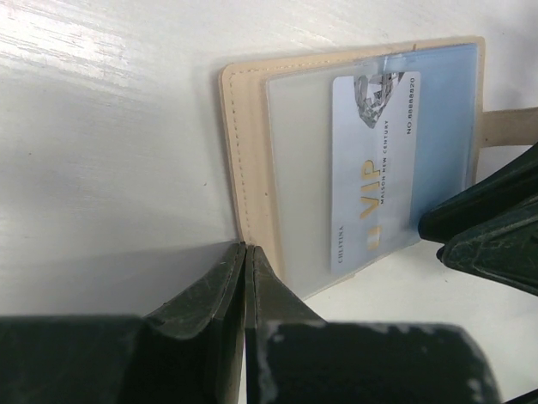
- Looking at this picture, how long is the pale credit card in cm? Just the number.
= 8.8
